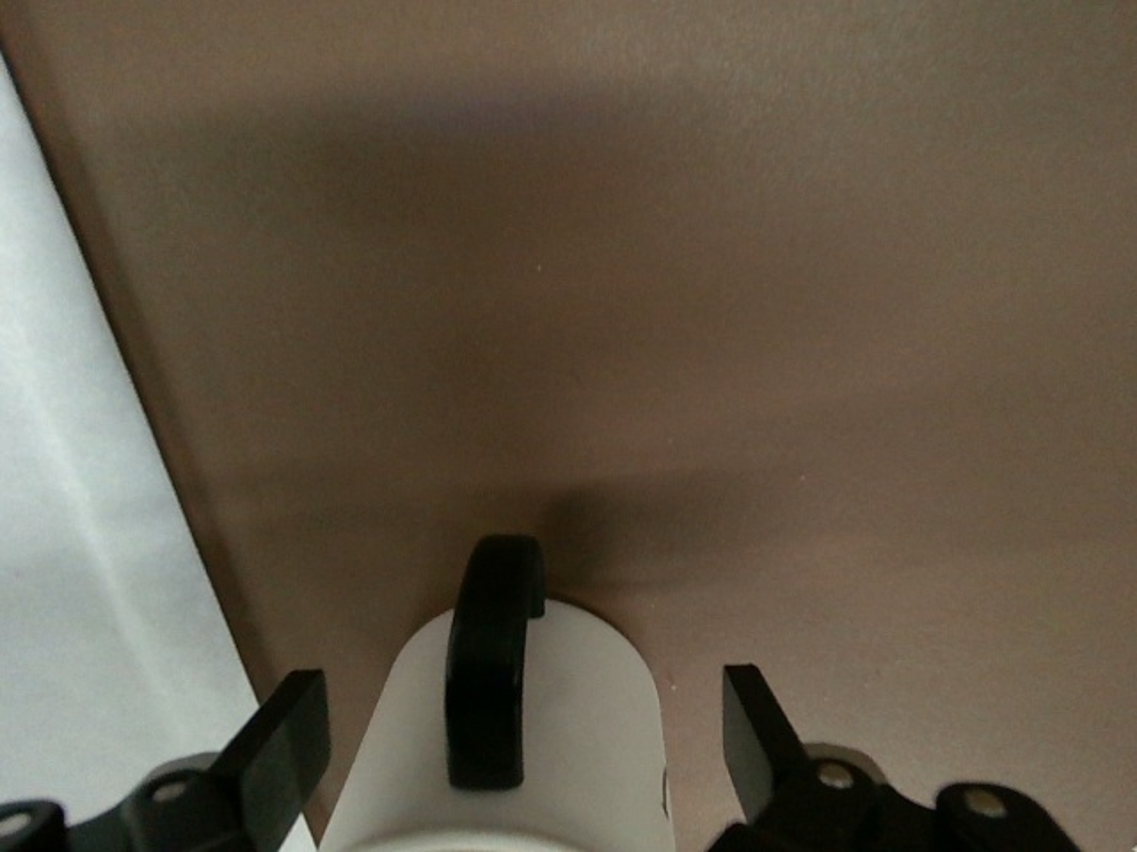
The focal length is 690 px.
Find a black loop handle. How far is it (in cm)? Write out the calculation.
Location: (503, 586)
Opposite edges: (476, 788), (507, 537)
Size in pixels = sqrt((507 - 476)^2 + (788 - 537)^2) = 253 px
Physical size: about 5.8 cm
Distance from the camera = focal length * physical size / size in pixels = 690 * 5.8 / 253 = 15.8 cm
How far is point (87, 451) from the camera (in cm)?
19.8
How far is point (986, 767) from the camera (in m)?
0.231
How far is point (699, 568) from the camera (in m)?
0.205
